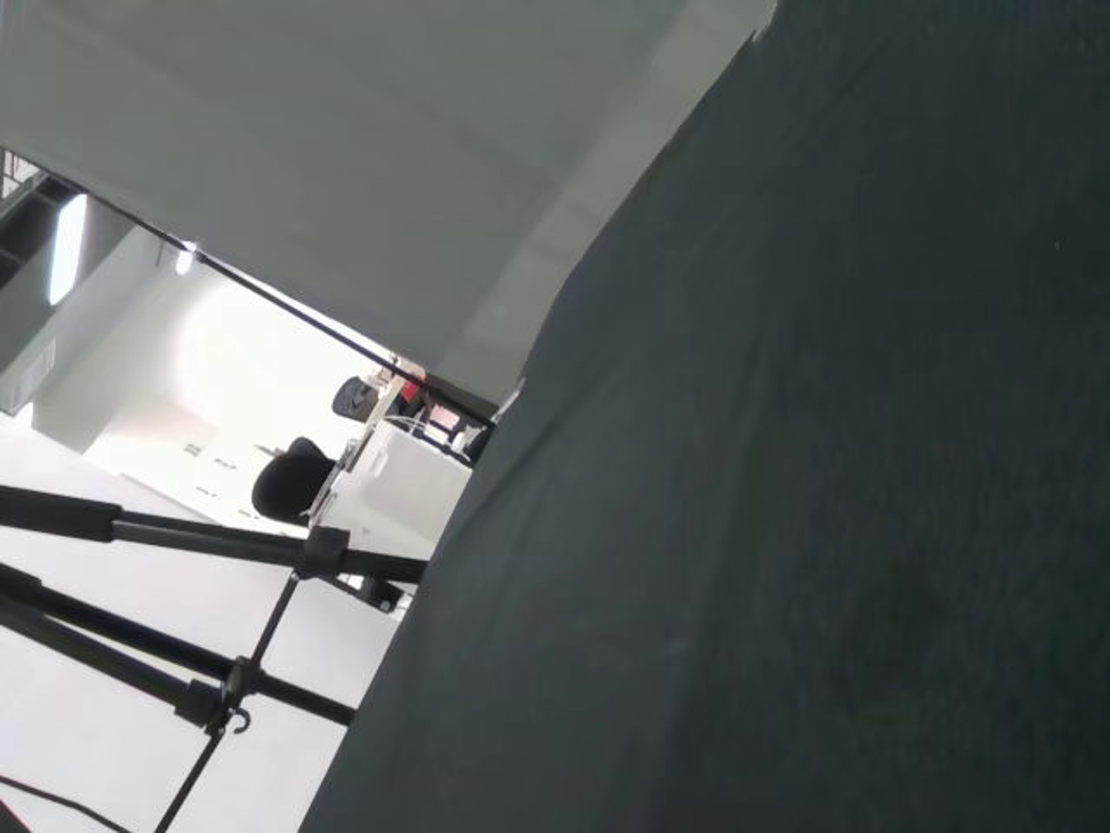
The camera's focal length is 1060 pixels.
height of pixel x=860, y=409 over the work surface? ~0.0cm.
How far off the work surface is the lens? ~10.4cm.
